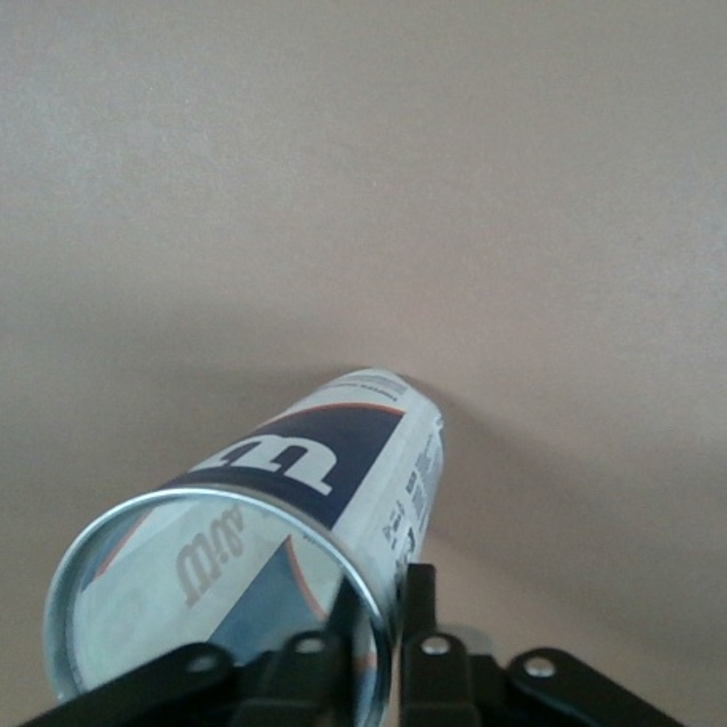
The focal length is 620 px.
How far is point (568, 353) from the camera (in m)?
0.317
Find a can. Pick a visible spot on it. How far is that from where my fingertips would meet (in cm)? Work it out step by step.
Where the fingertips would meet: at (387, 624), depth ≈ 16.4 cm
Can: at (232, 558), depth ≈ 18.7 cm
Ahead = object depth - fingertip depth = 18.7 - 16.4 = 2.3 cm
Right of the fingertips ≈ -4.9 cm
Down from the fingertips ≈ -1.1 cm
Total distance = √(ahead² + right² + down²) = √(2.3² + (-4.9)² + (-1.1)²) = 5.5 cm
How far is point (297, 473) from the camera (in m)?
0.145
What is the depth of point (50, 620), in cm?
13.7
